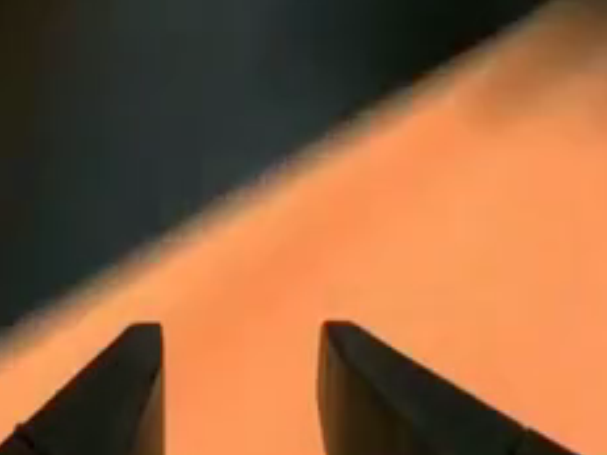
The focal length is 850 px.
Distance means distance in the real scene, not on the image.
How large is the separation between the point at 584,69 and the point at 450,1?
4.2 centimetres

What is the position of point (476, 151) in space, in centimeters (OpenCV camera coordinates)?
(4.2, -1.9, 22.1)

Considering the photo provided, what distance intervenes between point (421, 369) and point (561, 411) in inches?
3.85

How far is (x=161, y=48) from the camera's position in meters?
0.243

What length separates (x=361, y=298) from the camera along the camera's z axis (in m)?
0.195

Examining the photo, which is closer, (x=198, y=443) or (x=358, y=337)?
(x=358, y=337)

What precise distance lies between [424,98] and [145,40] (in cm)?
8.1

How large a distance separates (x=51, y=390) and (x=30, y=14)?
0.128 m

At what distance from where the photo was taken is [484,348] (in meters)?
0.188

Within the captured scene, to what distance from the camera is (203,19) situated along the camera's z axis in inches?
9.87

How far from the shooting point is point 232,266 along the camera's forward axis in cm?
20.1

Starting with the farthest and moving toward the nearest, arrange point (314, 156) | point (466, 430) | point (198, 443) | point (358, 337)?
point (314, 156) → point (198, 443) → point (358, 337) → point (466, 430)

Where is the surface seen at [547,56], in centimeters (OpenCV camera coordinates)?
(6.4, -4.6, 24.1)

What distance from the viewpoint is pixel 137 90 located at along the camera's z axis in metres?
0.233

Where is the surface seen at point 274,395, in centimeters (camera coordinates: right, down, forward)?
(-0.7, 3.6, 18.2)

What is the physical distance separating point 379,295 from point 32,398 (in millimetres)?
80

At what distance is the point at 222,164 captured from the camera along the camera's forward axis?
21.8cm

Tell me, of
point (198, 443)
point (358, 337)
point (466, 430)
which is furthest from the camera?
point (198, 443)

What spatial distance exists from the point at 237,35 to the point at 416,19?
51 mm

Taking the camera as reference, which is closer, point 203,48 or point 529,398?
point 529,398

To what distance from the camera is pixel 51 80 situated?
23.6 cm

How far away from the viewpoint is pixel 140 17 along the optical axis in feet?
0.826
